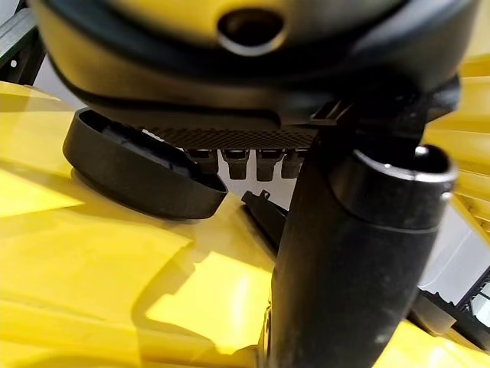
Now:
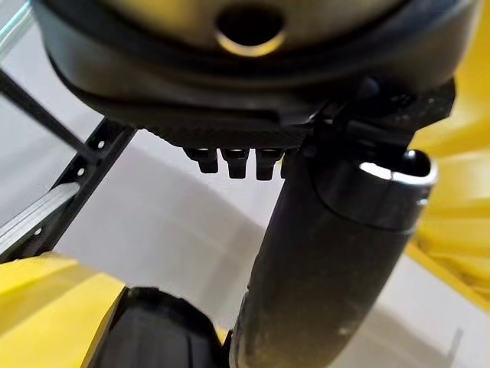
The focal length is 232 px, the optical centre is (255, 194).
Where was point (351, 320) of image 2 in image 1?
on the gripper
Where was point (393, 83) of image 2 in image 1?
on the gripper
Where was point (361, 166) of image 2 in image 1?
moved
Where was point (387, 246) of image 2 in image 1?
on the gripper
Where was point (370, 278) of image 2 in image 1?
on the gripper
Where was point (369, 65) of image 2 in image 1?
on the gripper
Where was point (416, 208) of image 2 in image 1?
on the gripper
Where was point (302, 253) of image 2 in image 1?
on the gripper
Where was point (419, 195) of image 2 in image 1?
on the gripper
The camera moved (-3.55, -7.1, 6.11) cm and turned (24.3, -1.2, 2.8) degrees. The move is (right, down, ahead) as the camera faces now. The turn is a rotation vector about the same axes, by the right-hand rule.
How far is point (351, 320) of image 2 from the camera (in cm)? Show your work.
In image 1: it moves with the camera, so can't triangulate
Depth by eye ≈ 8.0 cm
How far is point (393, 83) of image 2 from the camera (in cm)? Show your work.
In image 1: it moves with the camera, so can't triangulate
Depth by eye ≈ 5.1 cm
